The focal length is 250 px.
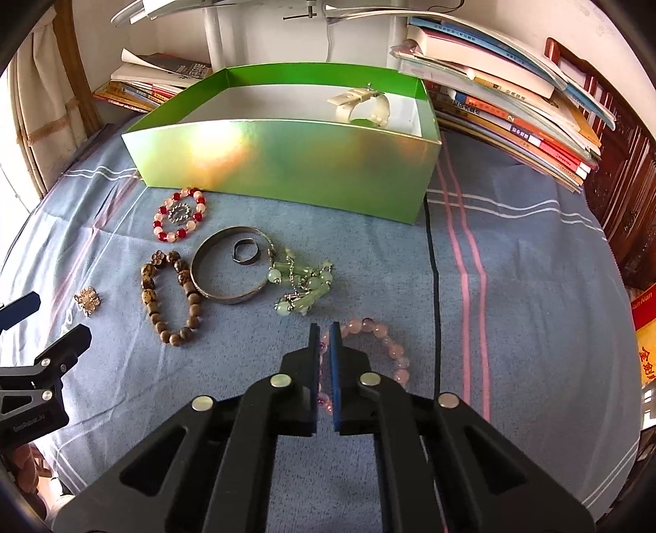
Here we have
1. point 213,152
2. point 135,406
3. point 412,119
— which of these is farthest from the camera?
point 412,119

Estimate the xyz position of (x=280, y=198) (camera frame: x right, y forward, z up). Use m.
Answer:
(-0.035, 0.194, 0.054)

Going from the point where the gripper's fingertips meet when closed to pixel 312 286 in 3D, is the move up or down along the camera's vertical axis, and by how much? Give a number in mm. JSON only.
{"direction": "up", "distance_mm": 25}

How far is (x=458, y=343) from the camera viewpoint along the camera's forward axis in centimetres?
13.1

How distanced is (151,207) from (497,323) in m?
0.308

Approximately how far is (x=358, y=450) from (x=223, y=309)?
113 mm

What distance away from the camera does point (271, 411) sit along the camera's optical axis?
0.065 metres

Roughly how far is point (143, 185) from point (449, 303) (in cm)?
32.0

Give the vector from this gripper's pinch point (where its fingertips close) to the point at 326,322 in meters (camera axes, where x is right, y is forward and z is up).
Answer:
(0.000, 0.012, 0.004)

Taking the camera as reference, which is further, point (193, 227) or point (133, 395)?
point (193, 227)

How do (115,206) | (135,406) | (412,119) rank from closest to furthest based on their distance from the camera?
(135,406) → (115,206) → (412,119)

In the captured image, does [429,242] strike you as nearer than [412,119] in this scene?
Yes

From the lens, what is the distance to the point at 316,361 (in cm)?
9.2

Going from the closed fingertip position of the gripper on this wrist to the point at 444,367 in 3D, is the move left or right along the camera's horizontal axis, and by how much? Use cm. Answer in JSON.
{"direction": "right", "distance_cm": 6.7}

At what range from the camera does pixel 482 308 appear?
0.464ft

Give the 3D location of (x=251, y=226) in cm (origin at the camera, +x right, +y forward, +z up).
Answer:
(-5.5, 18.3, 3.0)

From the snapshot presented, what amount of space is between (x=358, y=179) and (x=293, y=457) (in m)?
0.170

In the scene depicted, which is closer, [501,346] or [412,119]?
[501,346]

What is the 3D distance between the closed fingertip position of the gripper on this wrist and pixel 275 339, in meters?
0.030

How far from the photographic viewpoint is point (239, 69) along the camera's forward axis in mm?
261

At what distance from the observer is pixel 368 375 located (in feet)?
0.259

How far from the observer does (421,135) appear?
0.612 ft

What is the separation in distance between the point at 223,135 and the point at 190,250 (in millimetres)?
88

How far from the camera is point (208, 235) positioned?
0.588 ft

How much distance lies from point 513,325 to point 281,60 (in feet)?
1.930

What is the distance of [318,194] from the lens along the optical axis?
18.1 centimetres

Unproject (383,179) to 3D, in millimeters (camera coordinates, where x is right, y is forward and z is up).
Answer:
(38, 154, 56)
